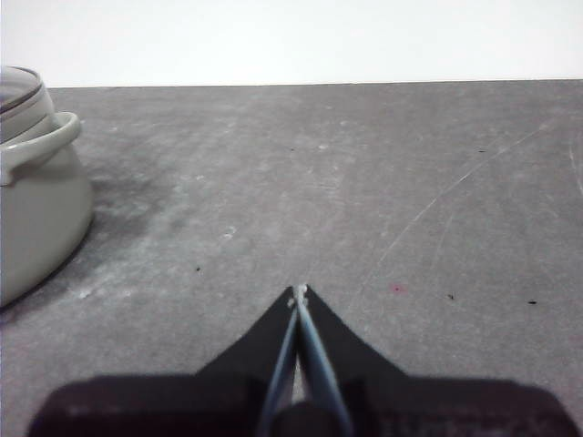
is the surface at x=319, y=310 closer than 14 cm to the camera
Yes.
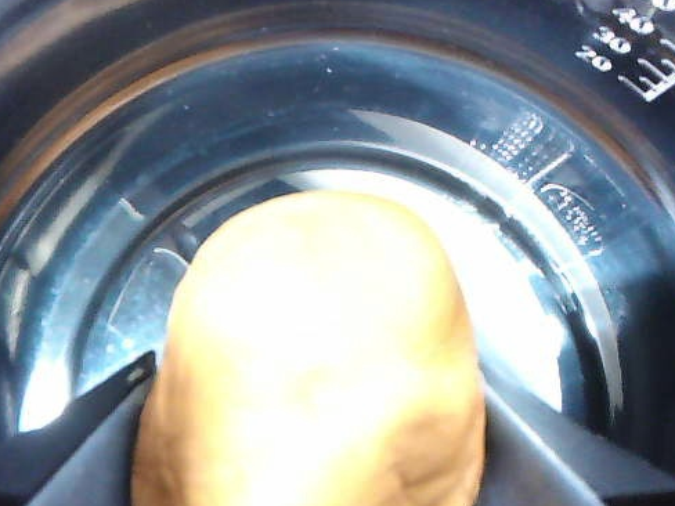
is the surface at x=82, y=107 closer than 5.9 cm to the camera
No.
